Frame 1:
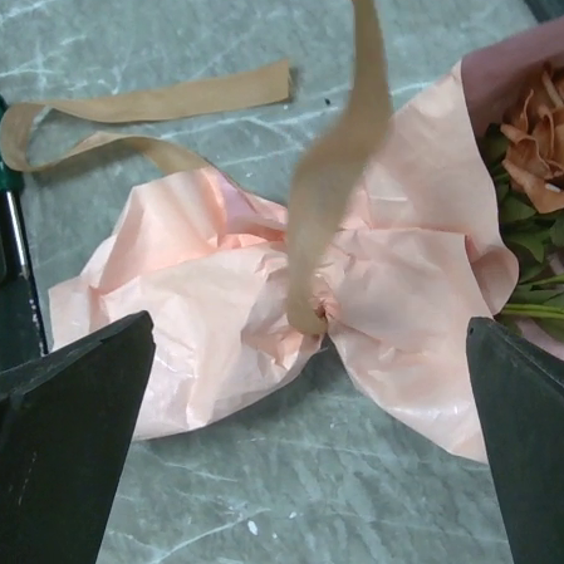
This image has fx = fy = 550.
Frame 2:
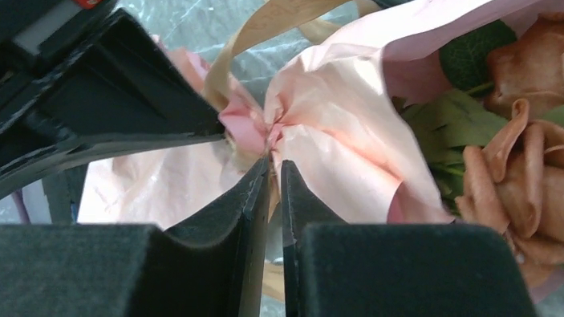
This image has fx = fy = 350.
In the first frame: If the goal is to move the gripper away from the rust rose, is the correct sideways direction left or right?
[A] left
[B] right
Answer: [A] left
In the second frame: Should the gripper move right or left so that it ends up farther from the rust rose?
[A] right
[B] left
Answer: [B] left
